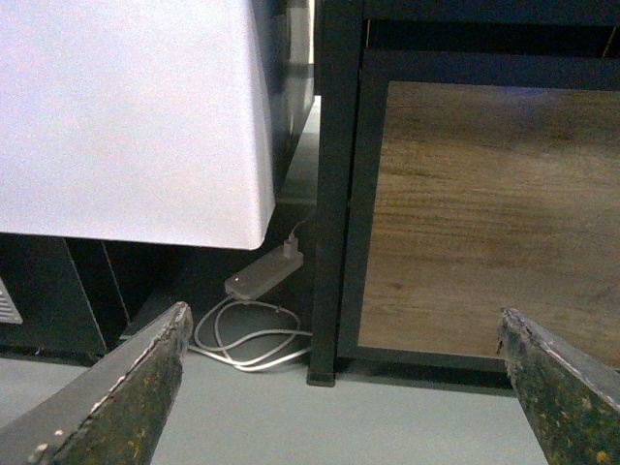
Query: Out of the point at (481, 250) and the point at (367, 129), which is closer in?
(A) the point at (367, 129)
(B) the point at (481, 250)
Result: (A)
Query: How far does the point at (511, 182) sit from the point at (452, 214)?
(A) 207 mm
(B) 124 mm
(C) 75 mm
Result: (C)
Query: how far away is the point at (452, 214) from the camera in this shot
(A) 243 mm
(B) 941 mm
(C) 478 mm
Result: (C)
